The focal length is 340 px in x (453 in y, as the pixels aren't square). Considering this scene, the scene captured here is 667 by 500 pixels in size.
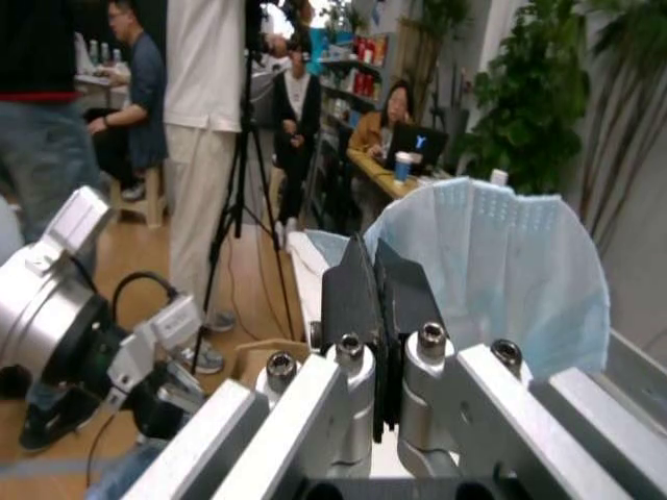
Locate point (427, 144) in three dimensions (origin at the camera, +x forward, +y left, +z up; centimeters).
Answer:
(207.4, -59.3, 48.9)

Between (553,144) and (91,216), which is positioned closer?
(91,216)

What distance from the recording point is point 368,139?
2.54 m

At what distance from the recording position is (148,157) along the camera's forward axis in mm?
2290

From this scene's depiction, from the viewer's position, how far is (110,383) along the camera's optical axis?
0.886 ft

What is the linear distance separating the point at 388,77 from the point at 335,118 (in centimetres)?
63.6

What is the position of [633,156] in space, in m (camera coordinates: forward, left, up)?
(2.235, -2.017, 0.466)

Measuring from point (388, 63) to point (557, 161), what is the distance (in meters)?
1.54

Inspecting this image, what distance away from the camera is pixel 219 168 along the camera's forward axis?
1337 mm

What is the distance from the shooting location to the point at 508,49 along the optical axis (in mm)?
2668

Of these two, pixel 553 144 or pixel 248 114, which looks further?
pixel 553 144

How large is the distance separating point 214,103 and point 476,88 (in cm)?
238.0

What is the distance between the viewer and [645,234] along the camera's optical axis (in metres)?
2.19

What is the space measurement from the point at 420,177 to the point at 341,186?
71.5 centimetres

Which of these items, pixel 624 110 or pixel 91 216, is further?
pixel 624 110

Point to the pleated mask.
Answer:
(500, 271)

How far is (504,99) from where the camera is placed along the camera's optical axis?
2.65 m

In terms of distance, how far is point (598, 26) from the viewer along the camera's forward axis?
226.9 cm
